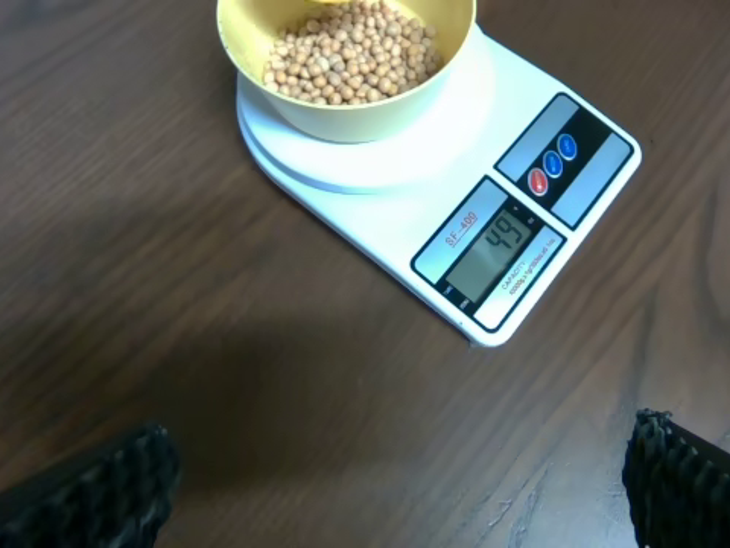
Need depth of point (593, 416) from the camera. (Unit: cm) Tell me briefly.
=> Close to 23.4 centimetres.
Need depth of point (616, 99) from the camera. (Unit: cm) Tell me briefly.
=> Close to 29.8 centimetres.
Need depth of point (422, 67) from the camera. (Unit: cm) Tell me briefly.
=> Close to 25.7 centimetres.
Need depth of point (724, 154) from the camera. (Unit: cm) Tell me briefly.
=> Close to 28.0 centimetres.
Need depth of point (656, 223) from the camera. (Unit: cm) Tell me briefly.
=> Close to 26.7 centimetres.
Need depth of point (644, 32) from the camera. (Unit: cm) Tell me briefly.
=> Close to 31.5 centimetres.
